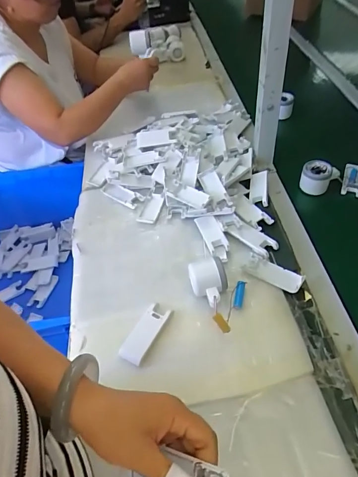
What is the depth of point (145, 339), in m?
0.544
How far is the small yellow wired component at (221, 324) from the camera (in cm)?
52.7
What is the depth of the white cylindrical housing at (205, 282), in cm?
58.1
